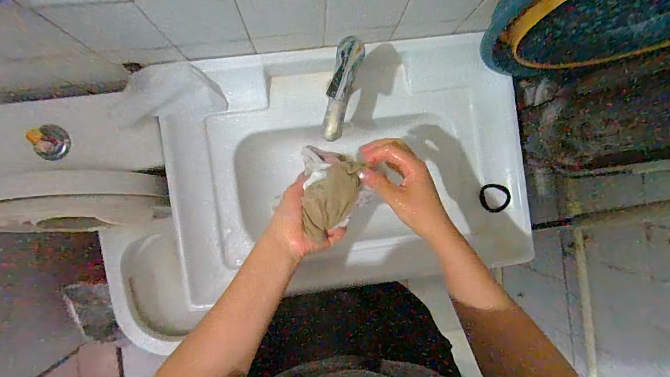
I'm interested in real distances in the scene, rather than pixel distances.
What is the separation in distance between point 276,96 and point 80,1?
0.277m

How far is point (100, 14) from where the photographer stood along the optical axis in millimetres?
413

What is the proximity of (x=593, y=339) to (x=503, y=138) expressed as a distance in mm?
620

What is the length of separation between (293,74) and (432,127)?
10.77 inches

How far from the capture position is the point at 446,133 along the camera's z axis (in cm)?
56.9

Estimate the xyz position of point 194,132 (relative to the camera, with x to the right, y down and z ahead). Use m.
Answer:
(-0.233, -0.094, 0.516)

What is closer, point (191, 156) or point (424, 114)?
point (191, 156)

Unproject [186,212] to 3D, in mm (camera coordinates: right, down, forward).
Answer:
(-247, 39, 513)

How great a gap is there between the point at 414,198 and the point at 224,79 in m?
0.369

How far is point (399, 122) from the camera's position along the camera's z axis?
60.7 centimetres

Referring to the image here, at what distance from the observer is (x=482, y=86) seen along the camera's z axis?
0.534 m

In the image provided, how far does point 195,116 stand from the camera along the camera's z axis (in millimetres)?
513

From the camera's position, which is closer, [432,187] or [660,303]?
[432,187]

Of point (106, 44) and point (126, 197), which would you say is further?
point (126, 197)

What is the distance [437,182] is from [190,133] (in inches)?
17.88

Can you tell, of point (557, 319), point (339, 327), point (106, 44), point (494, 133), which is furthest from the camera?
point (557, 319)

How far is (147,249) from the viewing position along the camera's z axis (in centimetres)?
93.0

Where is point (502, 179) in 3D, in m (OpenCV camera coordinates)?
(0.294, -0.016, 0.542)

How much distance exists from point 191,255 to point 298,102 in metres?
0.322

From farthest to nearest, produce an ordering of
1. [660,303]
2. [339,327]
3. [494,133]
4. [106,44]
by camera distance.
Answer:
1. [660,303]
2. [494,133]
3. [106,44]
4. [339,327]

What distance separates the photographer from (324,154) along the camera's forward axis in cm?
61.7

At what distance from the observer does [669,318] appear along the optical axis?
1.999ft

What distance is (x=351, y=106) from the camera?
54.1 centimetres
